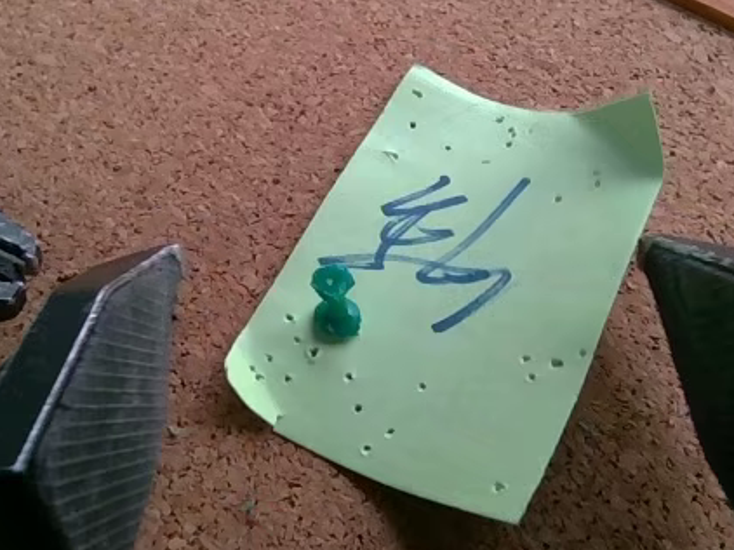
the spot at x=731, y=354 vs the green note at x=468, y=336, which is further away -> The green note at x=468, y=336
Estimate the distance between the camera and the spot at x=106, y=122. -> 132 mm
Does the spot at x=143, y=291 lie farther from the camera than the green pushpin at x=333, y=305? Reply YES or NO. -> NO
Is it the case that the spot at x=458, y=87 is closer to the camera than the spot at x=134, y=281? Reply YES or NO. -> NO
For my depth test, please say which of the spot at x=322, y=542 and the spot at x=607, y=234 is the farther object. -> The spot at x=607, y=234
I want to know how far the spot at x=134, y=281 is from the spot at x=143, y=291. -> 3 mm
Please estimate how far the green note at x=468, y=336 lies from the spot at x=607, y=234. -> 30 mm
